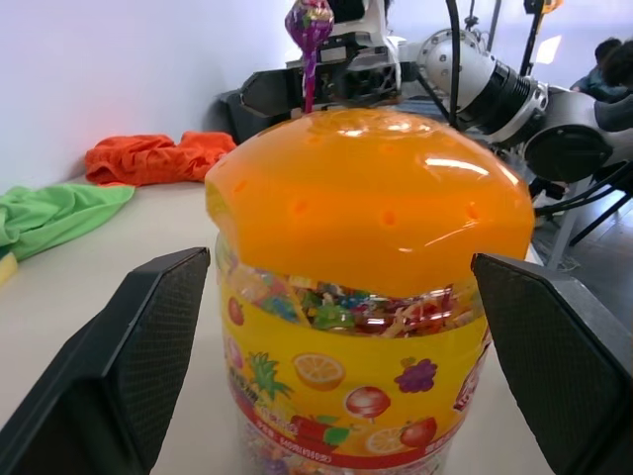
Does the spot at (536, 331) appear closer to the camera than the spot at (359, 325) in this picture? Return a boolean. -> True
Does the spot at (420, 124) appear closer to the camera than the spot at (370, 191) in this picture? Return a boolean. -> False
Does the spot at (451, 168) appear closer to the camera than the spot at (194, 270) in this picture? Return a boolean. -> False
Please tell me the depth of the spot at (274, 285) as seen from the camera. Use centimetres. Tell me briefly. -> Somewhere near 13.2 cm.
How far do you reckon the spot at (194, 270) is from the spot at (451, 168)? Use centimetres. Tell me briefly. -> roughly 8.5 cm
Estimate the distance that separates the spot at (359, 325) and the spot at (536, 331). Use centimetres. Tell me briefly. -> Somewhere around 6.2 cm.
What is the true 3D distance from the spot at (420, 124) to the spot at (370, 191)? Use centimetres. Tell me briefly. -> About 5.2 cm.
